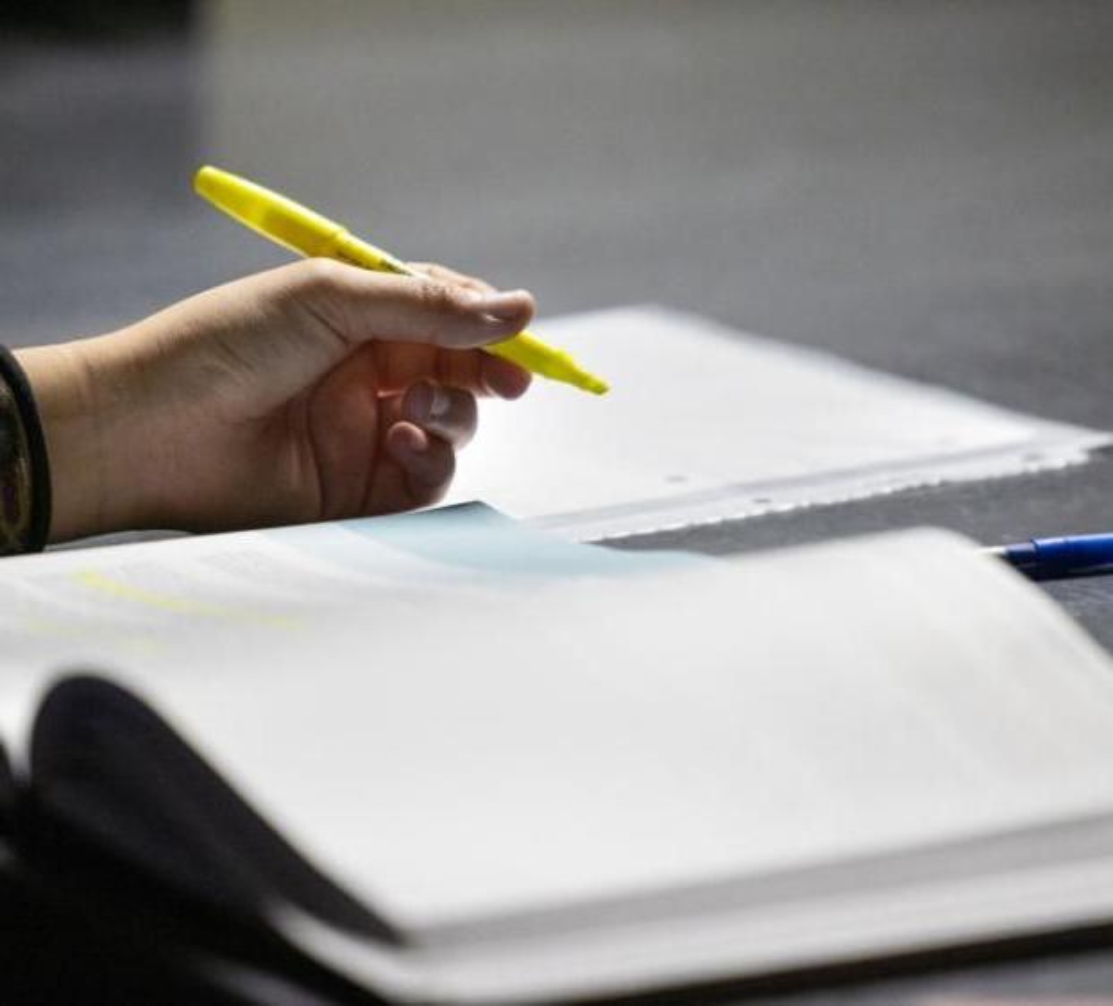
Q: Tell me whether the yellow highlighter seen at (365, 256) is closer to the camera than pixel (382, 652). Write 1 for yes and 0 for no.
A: 0
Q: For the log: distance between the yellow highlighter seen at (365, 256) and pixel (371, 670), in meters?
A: about 0.317 m
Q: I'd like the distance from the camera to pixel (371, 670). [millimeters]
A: about 821 mm
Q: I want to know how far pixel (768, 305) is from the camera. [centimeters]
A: about 143.6 cm
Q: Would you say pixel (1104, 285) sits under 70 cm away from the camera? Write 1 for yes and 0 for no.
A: 0
